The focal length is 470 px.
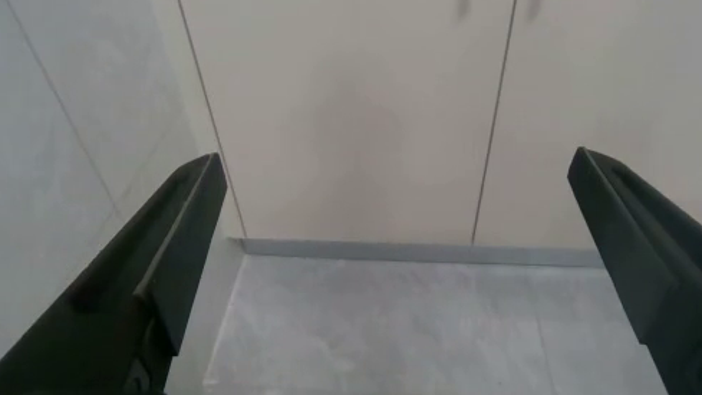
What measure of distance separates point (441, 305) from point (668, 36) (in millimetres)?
534

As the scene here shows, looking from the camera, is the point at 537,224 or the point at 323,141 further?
the point at 537,224

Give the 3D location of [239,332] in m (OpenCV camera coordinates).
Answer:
(-0.186, 0.225, 0.791)

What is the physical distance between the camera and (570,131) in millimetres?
636

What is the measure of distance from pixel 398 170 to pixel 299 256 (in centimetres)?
30.7

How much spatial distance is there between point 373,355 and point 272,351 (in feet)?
0.55

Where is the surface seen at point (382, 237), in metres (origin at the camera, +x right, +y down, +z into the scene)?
(0.054, 0.067, 0.793)

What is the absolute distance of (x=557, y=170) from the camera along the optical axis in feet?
2.25

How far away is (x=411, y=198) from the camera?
0.73m

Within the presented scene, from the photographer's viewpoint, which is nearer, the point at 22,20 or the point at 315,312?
the point at 22,20

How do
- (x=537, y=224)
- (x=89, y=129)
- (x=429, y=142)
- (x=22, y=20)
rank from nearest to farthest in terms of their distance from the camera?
1. (x=22, y=20)
2. (x=89, y=129)
3. (x=429, y=142)
4. (x=537, y=224)

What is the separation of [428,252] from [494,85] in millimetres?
384

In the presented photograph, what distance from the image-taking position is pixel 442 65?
0.58 metres

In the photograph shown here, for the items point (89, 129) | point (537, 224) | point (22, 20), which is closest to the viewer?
point (22, 20)

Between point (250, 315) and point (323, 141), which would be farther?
point (250, 315)

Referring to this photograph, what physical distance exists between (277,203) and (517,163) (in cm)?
37.1

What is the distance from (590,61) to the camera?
0.56 metres

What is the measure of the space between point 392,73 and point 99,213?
0.37 m

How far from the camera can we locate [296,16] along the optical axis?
542 mm

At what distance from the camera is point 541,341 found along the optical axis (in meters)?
0.79

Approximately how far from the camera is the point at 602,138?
64.0 centimetres

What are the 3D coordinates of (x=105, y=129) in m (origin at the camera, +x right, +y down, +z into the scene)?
(-0.252, -0.070, 0.485)

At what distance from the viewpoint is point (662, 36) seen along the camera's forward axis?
0.54 metres
